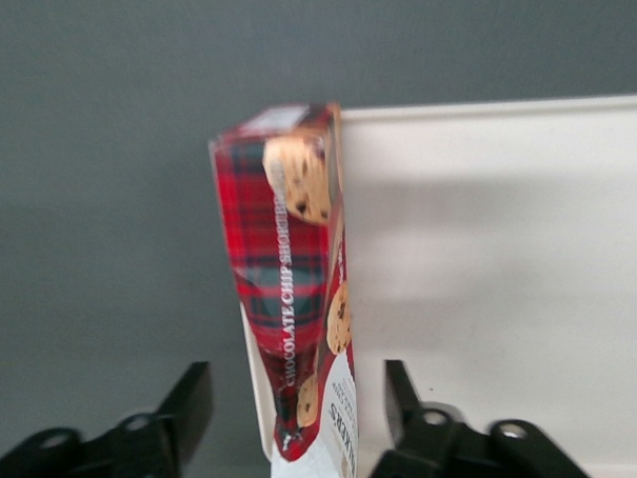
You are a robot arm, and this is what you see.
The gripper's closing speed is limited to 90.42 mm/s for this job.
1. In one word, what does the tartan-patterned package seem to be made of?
Cardboard
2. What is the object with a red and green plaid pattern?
A box of chocolate chip shortbread
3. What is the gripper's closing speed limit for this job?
The closing speed limit is 90.42 mm/s.
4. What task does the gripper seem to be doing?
Picking or placing a packaged item
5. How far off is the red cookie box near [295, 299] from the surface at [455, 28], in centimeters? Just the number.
17.7
